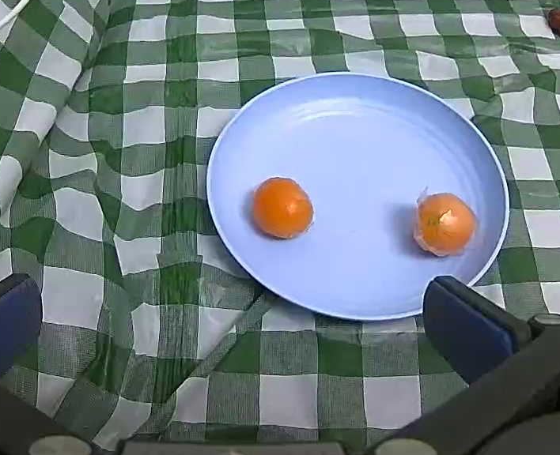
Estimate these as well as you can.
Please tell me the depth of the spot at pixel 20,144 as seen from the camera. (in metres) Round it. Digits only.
0.30
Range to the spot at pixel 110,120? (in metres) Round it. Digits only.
0.43
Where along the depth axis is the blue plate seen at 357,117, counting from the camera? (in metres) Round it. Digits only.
0.43
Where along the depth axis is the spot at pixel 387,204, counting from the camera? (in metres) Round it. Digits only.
0.39
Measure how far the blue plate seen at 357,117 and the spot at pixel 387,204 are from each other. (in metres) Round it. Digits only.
0.08
